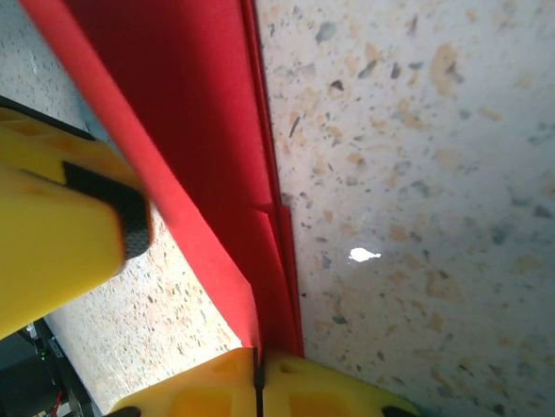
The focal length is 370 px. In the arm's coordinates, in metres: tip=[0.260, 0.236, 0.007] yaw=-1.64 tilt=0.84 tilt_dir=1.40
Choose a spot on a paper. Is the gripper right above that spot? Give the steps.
Paper: pixel (198, 124)
Where the gripper would land: (269, 361)
Gap right in the picture ≈ -0.013 m
Gap up in the picture ≈ 0.058 m
Picture right, in the arm's axes = (cos(yaw), sin(yaw)) = (cos(-1.64), sin(-1.64)) = (-0.069, -0.998)
Picture up, in the arm's axes = (-sin(yaw), cos(yaw)) = (0.998, -0.069)
Move = gap right * picture right + gap up * picture up = -0.013 * (-0.069, -0.998) + 0.058 * (0.998, -0.069) = (0.059, 0.009) m
New position = tip + move = (0.260, 0.236) + (0.059, 0.009) = (0.319, 0.245) m
Distance to move = sqrt(0.059^2 + 0.009^2) = 0.060 m
Lined up (within 0.02 m)? 0.060 >= 0.02, so no
